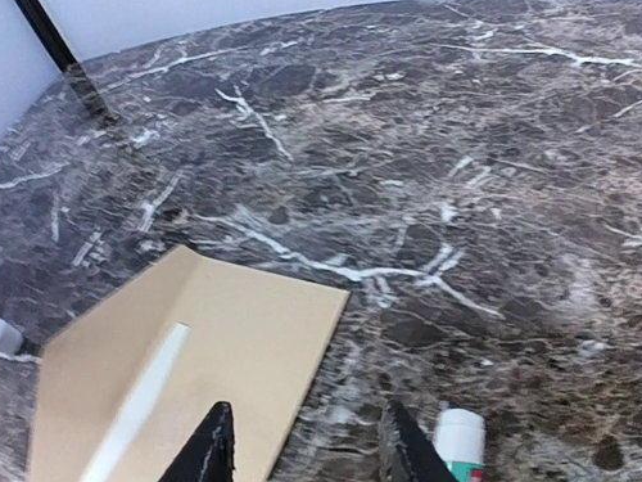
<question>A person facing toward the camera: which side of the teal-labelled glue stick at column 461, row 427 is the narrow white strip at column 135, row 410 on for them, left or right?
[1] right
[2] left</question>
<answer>[1]</answer>
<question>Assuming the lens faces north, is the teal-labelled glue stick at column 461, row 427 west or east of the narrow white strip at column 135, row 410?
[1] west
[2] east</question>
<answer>[2]</answer>
